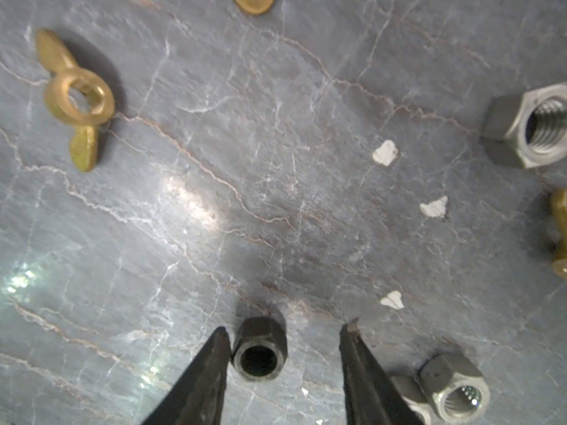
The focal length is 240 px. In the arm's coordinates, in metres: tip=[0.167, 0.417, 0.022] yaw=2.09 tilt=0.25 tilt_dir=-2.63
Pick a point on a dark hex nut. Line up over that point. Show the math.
Dark hex nut: pixel (261, 351)
Spot straight below the gripper: (280, 341)
Gap right in the image ≈ -0.007 m
Gap up in the image ≈ -0.009 m
Image right, in the arm's axes = (cos(yaw), sin(yaw)) = (cos(2.09), sin(2.09)) = (-0.496, 0.868)
Image up, in the arm's axes = (-sin(yaw), cos(yaw)) = (-0.868, -0.496)
Move = gap right × image right + gap up × image up = -0.007 × (-0.496, 0.868) + (-0.009) × (-0.868, -0.496) = (0.011, -0.002) m
New position = tip + move = (0.167, 0.417) + (0.011, -0.002) = (0.178, 0.415) m
Length of the move = √(0.011² + (-0.002)²) = 0.011 m
Already lined up (within 0.02 m)? 0.011 < 0.02, so yes
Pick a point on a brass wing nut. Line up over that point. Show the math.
Brass wing nut: pixel (72, 77)
Spot straight below the gripper: (280, 341)
Gap right in the image ≈ -0.059 m
Gap up in the image ≈ 0.088 m
Image right, in the arm's axes = (cos(yaw), sin(yaw)) = (cos(2.09), sin(2.09)) = (-0.496, 0.868)
Image up, in the arm's axes = (-sin(yaw), cos(yaw)) = (-0.868, -0.496)
Move = gap right × image right + gap up × image up = -0.059 × (-0.496, 0.868) + 0.088 × (-0.868, -0.496) = (-0.047, -0.095) m
New position = tip + move = (0.167, 0.417) + (-0.047, -0.095) = (0.120, 0.322) m
Length of the move = √((-0.047)² + (-0.095)²) = 0.106 m
Already lined up (within 0.02 m)? 0.106 ≥ 0.02, so no
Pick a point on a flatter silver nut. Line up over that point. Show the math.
Flatter silver nut: pixel (405, 384)
Spot straight below the gripper: (280, 341)
Gap right in the image ≈ 0.059 m
Gap up in the image ≈ -0.030 m
Image right, in the arm's axes = (cos(yaw), sin(yaw)) = (cos(2.09), sin(2.09)) = (-0.496, 0.868)
Image up, in the arm's axes = (-sin(yaw), cos(yaw)) = (-0.868, -0.496)
Move = gap right × image right + gap up × image up = 0.059 × (-0.496, 0.868) + (-0.030) × (-0.868, -0.496) = (-0.003, 0.066) m
New position = tip + move = (0.167, 0.417) + (-0.003, 0.066) = (0.164, 0.483) m
Length of the move = √((-0.003)² + 0.066²) = 0.066 m
Already lined up (within 0.02 m)? 0.066 ≥ 0.02, so no
